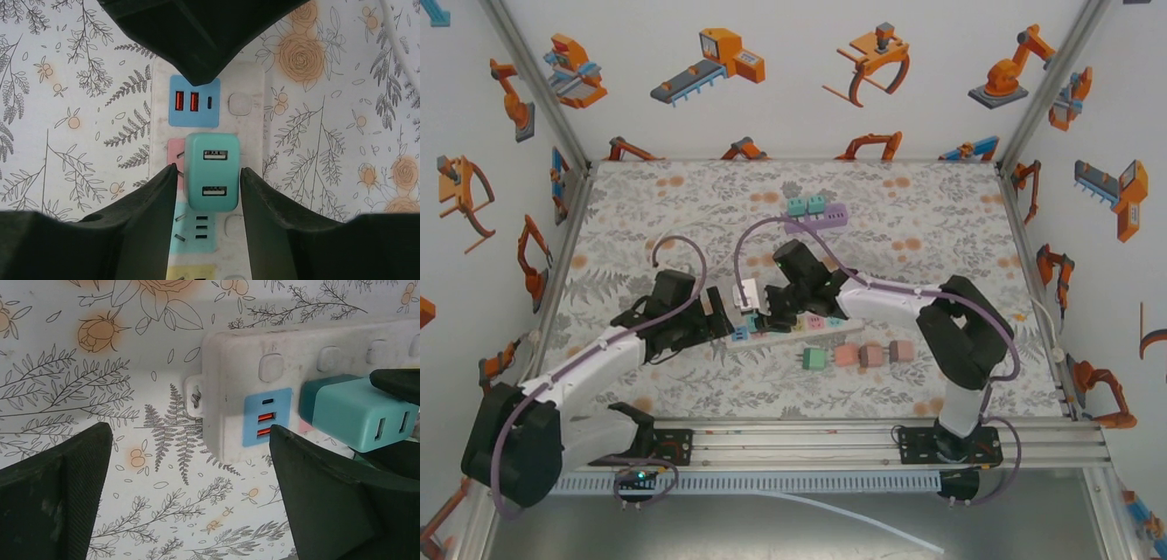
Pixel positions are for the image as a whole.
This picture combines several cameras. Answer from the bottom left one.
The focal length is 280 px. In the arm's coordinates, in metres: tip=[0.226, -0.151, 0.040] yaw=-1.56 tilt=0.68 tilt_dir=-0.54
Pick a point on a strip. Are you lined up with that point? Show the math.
Strip: pixel (283, 364)
Where the gripper would land if lowered vertically: (170, 409)
Gap right in the image ≈ 0.057 m
Gap up in the image ≈ 0.030 m
Image right, in the arm's axes = (cos(yaw), sin(yaw)) = (cos(-1.56), sin(-1.56)) = (0.011, -1.000)
Image up, in the arm's axes = (-sin(yaw), cos(yaw)) = (1.000, 0.011)
Move = gap right · image right + gap up · image up = 0.057 · (0.011, -1.000) + 0.030 · (1.000, 0.011) = (0.031, -0.057) m
Target = tip + move = (0.226, -0.151) + (0.031, -0.057) = (0.257, -0.208) m
Length of the move = √(0.031² + (-0.057)²) = 0.065 m
Lined up (within 0.02 m)? 0.065 ≥ 0.02, so no
